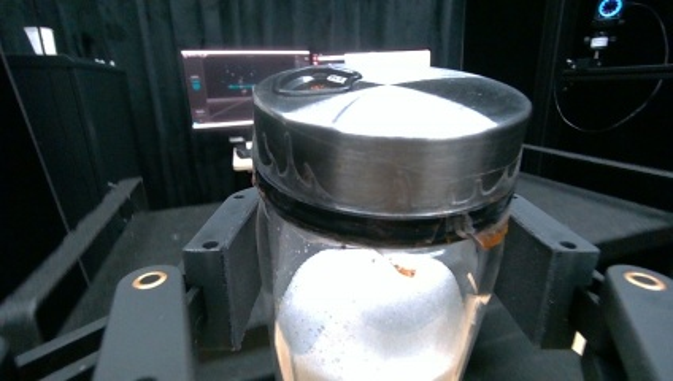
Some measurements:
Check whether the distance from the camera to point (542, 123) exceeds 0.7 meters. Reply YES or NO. YES.
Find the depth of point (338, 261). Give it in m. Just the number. 0.07
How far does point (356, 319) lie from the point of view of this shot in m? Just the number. 0.07
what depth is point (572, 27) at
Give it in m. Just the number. 1.21
